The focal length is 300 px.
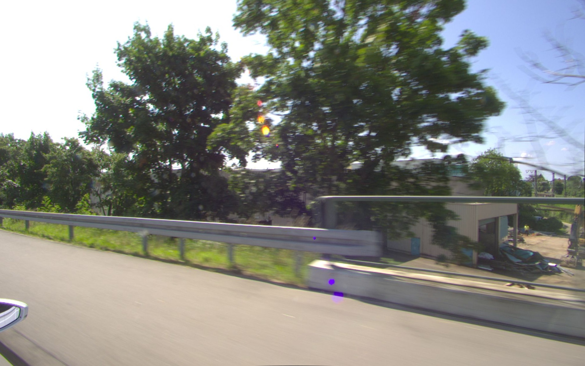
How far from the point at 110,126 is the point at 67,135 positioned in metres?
7.63

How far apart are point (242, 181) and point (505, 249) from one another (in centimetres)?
3498

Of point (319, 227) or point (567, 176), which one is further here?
point (567, 176)

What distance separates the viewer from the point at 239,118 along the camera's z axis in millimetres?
8689

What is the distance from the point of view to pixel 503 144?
7577mm

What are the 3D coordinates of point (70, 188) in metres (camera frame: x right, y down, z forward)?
(-14.38, 0.02, 19.37)

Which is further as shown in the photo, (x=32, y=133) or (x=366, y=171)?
(x=32, y=133)

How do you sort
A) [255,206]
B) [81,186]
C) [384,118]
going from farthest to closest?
1. [81,186]
2. [255,206]
3. [384,118]

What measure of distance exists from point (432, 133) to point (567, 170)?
2.45 m

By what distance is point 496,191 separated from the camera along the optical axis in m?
55.8

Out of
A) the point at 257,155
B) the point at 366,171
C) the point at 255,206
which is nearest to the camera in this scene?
the point at 366,171

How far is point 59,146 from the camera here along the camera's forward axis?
21.1 m

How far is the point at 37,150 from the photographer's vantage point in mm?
20185

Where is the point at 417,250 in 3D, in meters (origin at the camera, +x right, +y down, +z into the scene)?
(14.11, 6.69, 33.73)

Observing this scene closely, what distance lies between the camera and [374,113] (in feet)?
19.9

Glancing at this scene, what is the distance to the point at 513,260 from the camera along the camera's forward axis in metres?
29.3

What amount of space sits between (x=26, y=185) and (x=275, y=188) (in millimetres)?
20803

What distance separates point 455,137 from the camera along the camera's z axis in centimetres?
609

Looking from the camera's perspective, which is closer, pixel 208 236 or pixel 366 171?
pixel 208 236

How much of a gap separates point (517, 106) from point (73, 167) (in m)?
23.1

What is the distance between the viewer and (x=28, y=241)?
8436 mm

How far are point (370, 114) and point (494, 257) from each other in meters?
34.7

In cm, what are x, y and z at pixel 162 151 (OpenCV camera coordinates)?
(-609, -168, 1397)
